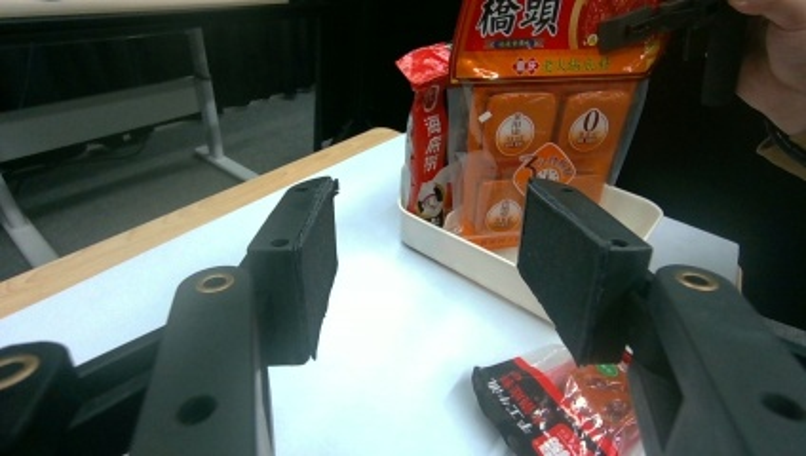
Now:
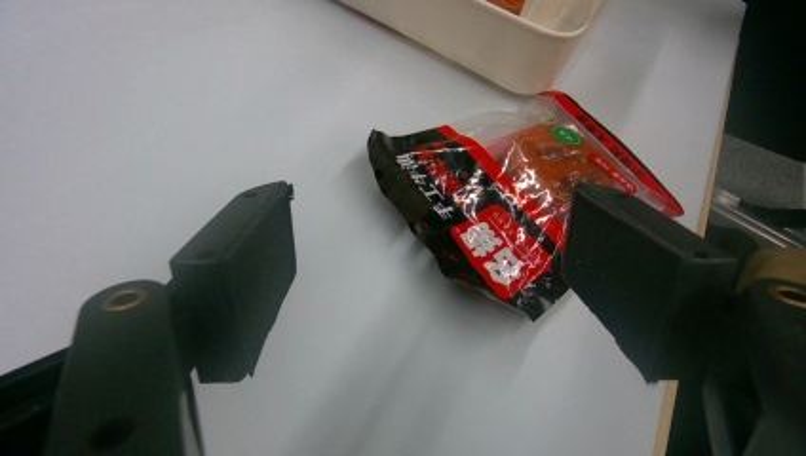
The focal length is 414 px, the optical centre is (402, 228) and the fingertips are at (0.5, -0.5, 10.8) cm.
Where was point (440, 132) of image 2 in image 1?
[515, 362]
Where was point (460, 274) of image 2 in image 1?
out of view
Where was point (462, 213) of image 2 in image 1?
[538, 429]
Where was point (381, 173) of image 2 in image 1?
[481, 398]
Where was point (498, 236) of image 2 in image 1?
[566, 449]
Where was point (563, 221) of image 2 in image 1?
[613, 439]
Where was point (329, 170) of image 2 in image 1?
[443, 391]
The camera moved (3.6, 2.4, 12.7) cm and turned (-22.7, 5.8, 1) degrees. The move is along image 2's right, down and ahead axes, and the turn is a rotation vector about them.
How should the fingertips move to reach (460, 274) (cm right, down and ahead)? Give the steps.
In image 1: out of view, so can't triangulate
Depth by eye ≈ 18.5 cm
Right of the camera = (x − centre x) × depth / focal length = (460 − 402) × 18.5 / 414 = 2.6 cm
Down from the camera = (y − centre y) × depth / focal length = (274 − 228) × 18.5 / 414 = 2.1 cm
Offset = (right, down, depth) − fingertips = (2.6, 2.1, 18.5) − (0.5, -0.5, 10.8) = (2.1, 2.6, 7.7) cm
Between the fingers? no
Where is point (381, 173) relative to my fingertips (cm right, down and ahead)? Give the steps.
In image 1: (481, 398)
Lens distortion: small
Corrected for the turn = (481, 398) rotated by (22.7, -5.8, -1) degrees = (435, 223)
Shift in x = 435 − 381 = 54 px
Pixels from centre = 435 − 402 = 33 px
Depth = (focal length × move right − pixels from centre × move ahead) / shift = (414 × 3.6 − 33 × 12.7) / 54 = (1490.4 − 419.1) / 54 = 1071.3 / 54 = 19.8 cm
Right of the camera = (x − centre x) × depth / focal length = (381 − 402) × 19.8 / 414 = -1.0 cm
Down from the camera = (y − centre y) × depth / focal length = (173 − 228) × 19.8 / 414 = -2.6 cm
Offset = (right, down, depth) − fingertips = (-1.0, -2.6, 19.8) − (0.5, -0.5, 10.8) = (-1.5, -2.1, 9.0) cm
Between the fingers? no
